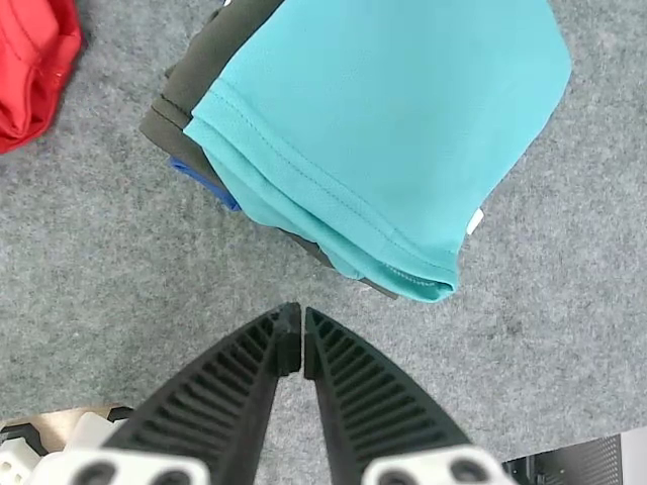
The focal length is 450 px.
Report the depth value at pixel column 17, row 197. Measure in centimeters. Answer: Maybe 23.7 centimeters.
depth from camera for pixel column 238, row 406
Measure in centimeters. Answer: Around 9.3 centimeters.
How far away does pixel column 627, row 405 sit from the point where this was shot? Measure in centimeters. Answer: I'd say 36.4 centimeters.
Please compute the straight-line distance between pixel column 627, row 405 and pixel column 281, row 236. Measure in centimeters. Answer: I get 31.0 centimeters.
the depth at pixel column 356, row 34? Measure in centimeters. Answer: Estimated at 19.0 centimeters.
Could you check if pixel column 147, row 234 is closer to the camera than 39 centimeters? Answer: yes
